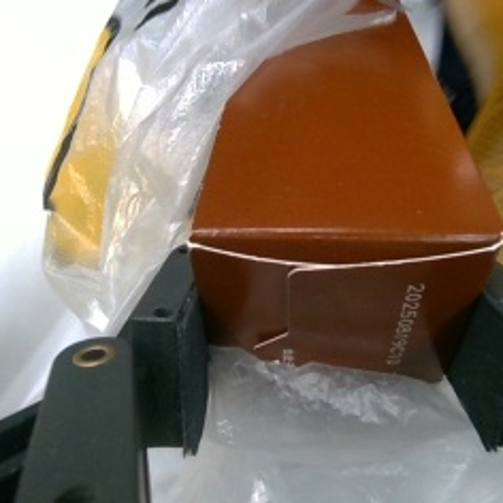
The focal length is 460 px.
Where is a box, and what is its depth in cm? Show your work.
Location: (348, 237)
Edge pixels: (207, 172), (493, 208)
Apparent size = √((493 − 207)² + (208 − 172)²) = 288 px
Real size ≈ 4.8 cm
Distance from the camera = focal length × real size / apparent size = 460 × 4.8 / 288 = 7.7 cm
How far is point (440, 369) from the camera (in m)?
0.090
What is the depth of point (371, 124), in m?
0.090
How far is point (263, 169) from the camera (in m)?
0.082
